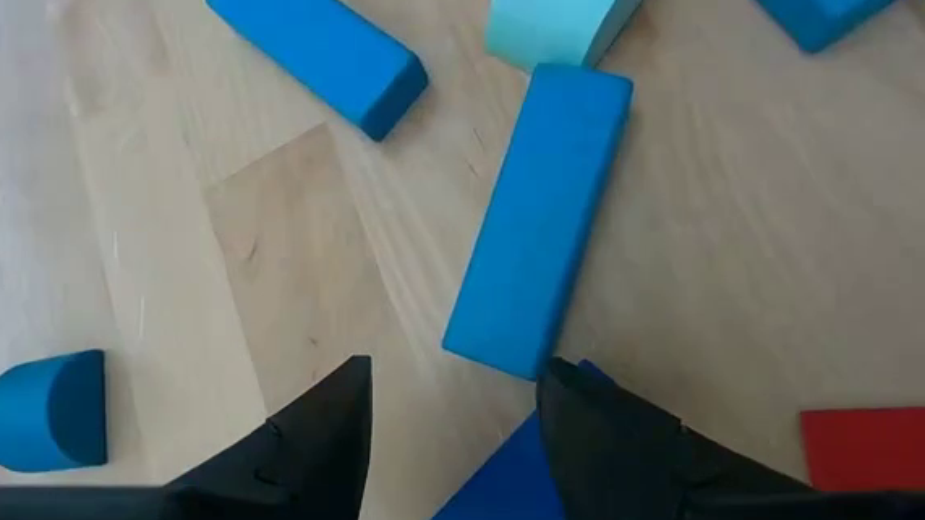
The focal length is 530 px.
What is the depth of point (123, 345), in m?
0.176
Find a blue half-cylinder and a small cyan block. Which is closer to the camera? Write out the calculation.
Blue half-cylinder: at (41, 410), depth ≈ 15.7 cm
Small cyan block: at (541, 29), depth ≈ 12.9 cm
Compare the depths: 12.9 < 15.7
Closer to the camera: small cyan block
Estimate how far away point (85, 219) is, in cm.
18.8
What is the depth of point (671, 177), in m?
0.129
